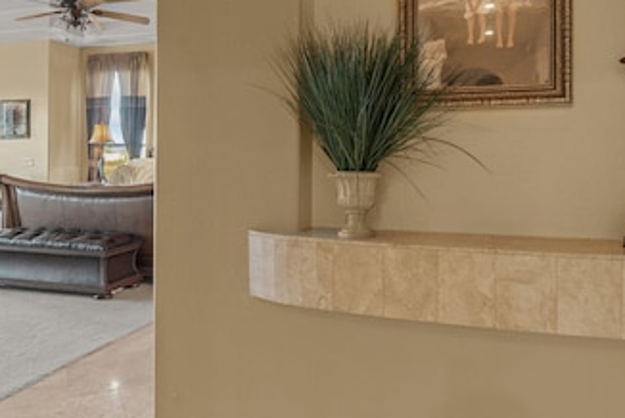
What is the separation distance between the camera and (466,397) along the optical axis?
6.00 feet

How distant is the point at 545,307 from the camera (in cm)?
162

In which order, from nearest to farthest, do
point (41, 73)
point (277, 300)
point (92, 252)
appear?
point (277, 300), point (92, 252), point (41, 73)

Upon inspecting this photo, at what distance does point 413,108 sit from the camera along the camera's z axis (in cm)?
181

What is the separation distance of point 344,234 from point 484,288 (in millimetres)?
462

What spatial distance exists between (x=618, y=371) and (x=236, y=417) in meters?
1.26

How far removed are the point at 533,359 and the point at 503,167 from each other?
0.62m

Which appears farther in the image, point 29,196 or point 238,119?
point 29,196

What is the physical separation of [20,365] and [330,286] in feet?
8.24

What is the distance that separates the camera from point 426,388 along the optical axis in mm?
1864

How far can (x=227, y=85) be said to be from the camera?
1.97 meters

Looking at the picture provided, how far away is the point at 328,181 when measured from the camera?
204cm

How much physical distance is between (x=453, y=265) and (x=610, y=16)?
958 millimetres

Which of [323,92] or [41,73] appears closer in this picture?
[323,92]

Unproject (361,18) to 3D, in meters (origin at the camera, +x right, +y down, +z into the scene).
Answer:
(0.18, -0.70, 2.01)

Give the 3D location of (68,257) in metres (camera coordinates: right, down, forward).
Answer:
(-2.13, 0.41, 4.96)

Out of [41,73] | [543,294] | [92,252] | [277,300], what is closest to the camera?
[543,294]

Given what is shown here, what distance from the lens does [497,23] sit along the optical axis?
6.16ft

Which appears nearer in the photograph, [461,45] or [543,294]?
[543,294]

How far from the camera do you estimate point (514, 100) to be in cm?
187

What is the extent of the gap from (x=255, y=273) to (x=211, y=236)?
0.23 metres

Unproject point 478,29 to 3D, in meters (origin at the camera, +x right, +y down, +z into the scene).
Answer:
(0.57, -0.62, 1.90)

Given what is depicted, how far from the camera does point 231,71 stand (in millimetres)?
1964
